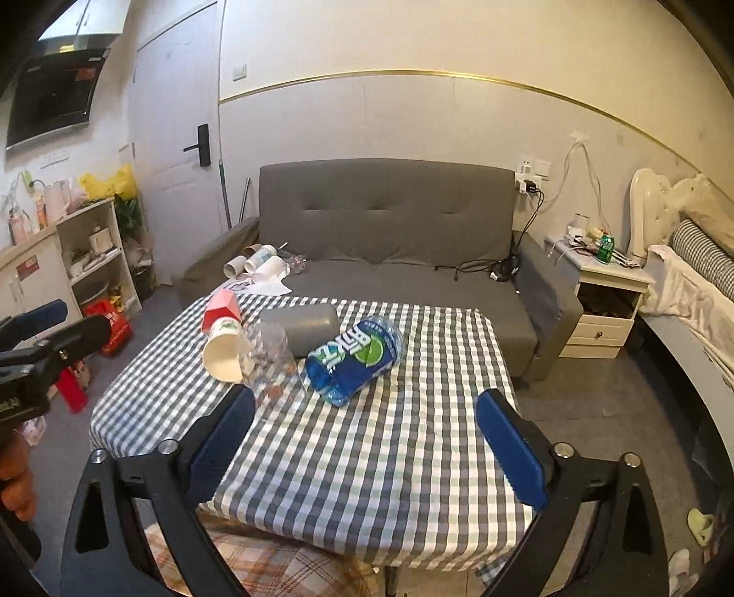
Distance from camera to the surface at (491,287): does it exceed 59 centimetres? Yes.
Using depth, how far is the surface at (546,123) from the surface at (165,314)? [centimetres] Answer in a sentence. That's roughly 233.1 centimetres.
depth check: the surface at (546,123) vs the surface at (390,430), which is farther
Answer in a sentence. The surface at (546,123) is the farther one.
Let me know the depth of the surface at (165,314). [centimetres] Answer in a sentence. It's roughly 145.9 centimetres from the lens.
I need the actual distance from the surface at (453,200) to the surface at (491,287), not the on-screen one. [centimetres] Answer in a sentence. They're about 38.8 centimetres apart.
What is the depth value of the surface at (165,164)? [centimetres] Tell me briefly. Close to 129.2 centimetres.
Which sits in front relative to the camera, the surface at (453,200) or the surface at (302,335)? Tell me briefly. Going with the surface at (302,335).
